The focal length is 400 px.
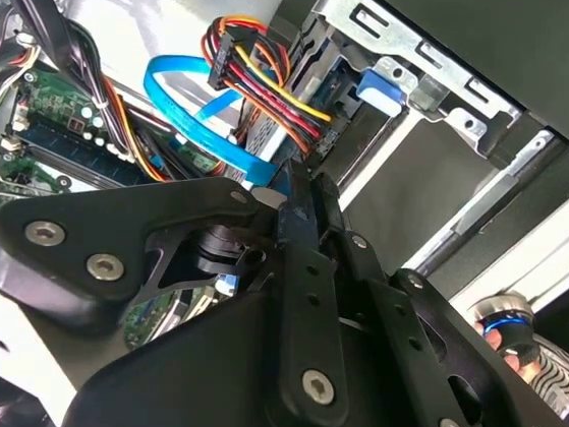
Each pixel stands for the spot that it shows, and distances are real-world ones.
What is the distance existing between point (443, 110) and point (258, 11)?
0.18 m

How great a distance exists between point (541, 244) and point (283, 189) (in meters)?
0.36

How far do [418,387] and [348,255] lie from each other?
0.05 metres

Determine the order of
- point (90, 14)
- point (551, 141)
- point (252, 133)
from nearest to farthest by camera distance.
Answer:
point (551, 141) → point (252, 133) → point (90, 14)

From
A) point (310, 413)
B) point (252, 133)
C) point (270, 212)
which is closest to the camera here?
point (310, 413)

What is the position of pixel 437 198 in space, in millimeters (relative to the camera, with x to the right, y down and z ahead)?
(79, -8, 210)

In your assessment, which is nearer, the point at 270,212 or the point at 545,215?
the point at 270,212

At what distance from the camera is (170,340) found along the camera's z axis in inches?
2.79

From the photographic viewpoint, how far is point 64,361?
67 millimetres

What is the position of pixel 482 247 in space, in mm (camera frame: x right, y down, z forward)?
(83, 14, 169)

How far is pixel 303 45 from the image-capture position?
8.14 inches

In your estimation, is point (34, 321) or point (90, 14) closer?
point (34, 321)

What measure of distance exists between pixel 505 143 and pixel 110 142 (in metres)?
0.26

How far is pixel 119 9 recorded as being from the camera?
0.894 ft

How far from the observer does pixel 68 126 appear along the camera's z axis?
0.957 feet

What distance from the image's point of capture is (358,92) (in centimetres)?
14.4

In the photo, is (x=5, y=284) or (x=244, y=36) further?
(x=244, y=36)

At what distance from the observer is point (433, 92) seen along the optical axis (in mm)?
150

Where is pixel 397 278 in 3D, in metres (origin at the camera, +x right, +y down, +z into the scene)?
(0.034, 0.020, 0.123)

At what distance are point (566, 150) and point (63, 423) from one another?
0.555 ft

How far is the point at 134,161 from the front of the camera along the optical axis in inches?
11.36

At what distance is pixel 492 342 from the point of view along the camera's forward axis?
41.4cm

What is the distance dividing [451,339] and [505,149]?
80 millimetres
